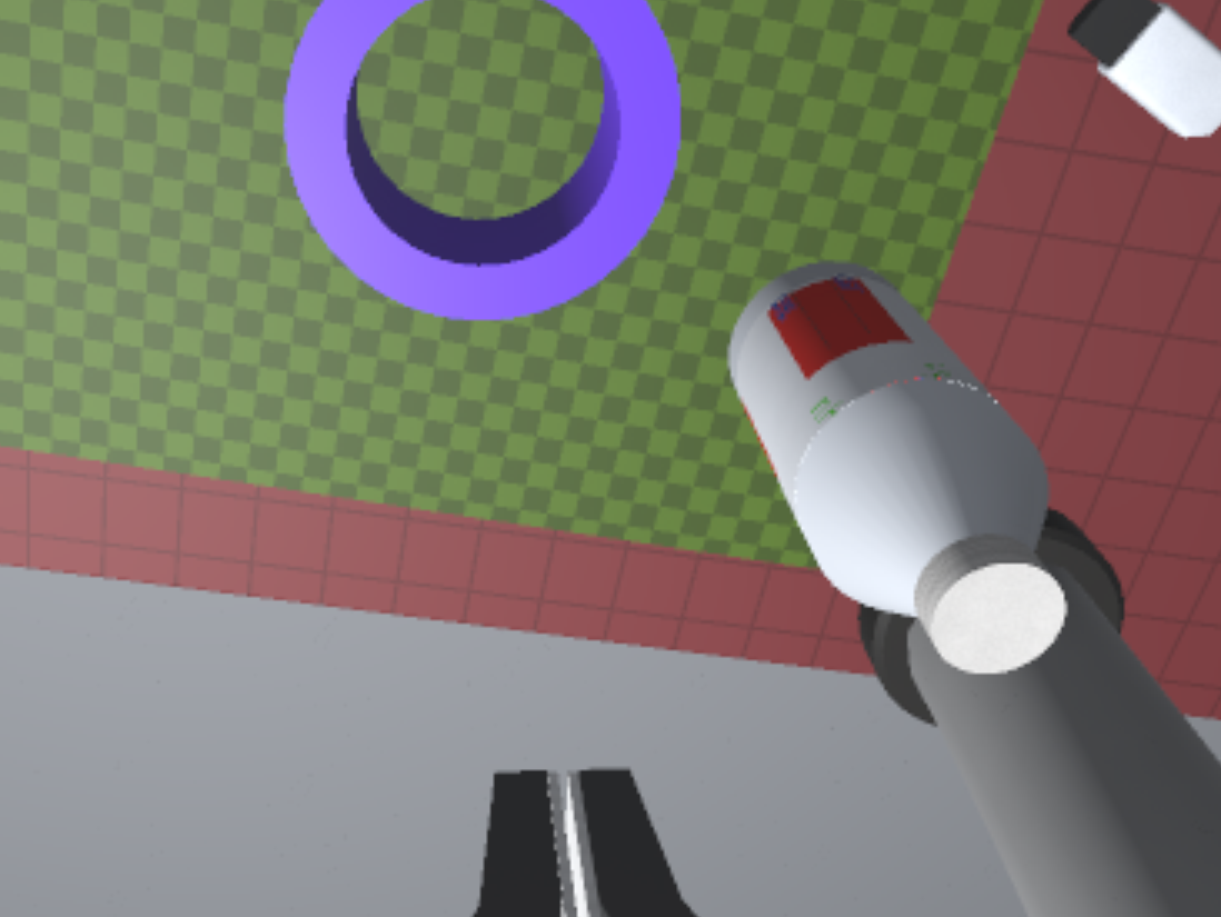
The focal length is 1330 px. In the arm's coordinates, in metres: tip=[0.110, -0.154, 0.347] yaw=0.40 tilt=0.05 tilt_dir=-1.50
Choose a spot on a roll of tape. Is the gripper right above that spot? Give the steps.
Roll of tape: pixel (522, 241)
Spot straight below the gripper: (488, 115)
Gap right in the picture ≈ 0.009 m
Gap up in the picture ≈ -0.031 m
Picture right, in the arm's axes = (cos(yaw), sin(yaw)) = (cos(0.40), sin(0.40)) = (0.921, 0.389)
Picture up, in the arm's axes = (-sin(yaw), cos(yaw)) = (-0.389, 0.921)
Move = gap right × picture right + gap up × picture up = 0.009 × (0.921, 0.389) + (-0.031) × (-0.389, 0.921) = (0.020, -0.025) m
New position = tip + move = (0.110, -0.154) + (0.020, -0.025) = (0.130, -0.179) m
Distance to move = √(0.020² + (-0.025)²) = 0.032 m
Lined up (within 0.02 m)? 0.032 ≥ 0.02, so no
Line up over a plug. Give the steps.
Plug: pixel (1159, 58)
Spot straight below the gripper: (488, 115)
Gap right in the picture ≈ 0.199 m
Gap up in the picture ≈ 0.015 m
Picture right, in the arm's axes = (cos(yaw), sin(yaw)) = (cos(0.40), sin(0.40)) = (0.921, 0.389)
Picture up, in the arm's axes = (-sin(yaw), cos(yaw)) = (-0.389, 0.921)
Move = gap right × picture right + gap up × picture up = 0.199 × (0.921, 0.389) + 0.015 × (-0.389, 0.921) = (0.177, 0.091) m
New position = tip + move = (0.110, -0.154) + (0.177, 0.091) = (0.287, -0.063) m
Distance to move = √(0.177² + 0.091²) = 0.199 m
Already lined up (within 0.02 m)? 0.199 ≥ 0.02, so no
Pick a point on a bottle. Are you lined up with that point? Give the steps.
Bottle: pixel (899, 465)
Spot straight below the gripper: (488, 115)
Gap right in the picture ≈ 0.097 m
Gap up in the picture ≈ -0.060 m
Picture right, in the arm's axes = (cos(yaw), sin(yaw)) = (cos(0.40), sin(0.40)) = (0.921, 0.389)
Picture up, in the arm's axes = (-sin(yaw), cos(yaw)) = (-0.389, 0.921)
Move = gap right × picture right + gap up × picture up = 0.097 × (0.921, 0.389) + (-0.060) × (-0.389, 0.921) = (0.113, -0.018) m
New position = tip + move = (0.110, -0.154) + (0.113, -0.018) = (0.223, -0.172) m
Distance to move = √(0.113² + (-0.018)²) = 0.114 m
Lined up (within 0.02 m)? 0.114 ≥ 0.02, so no
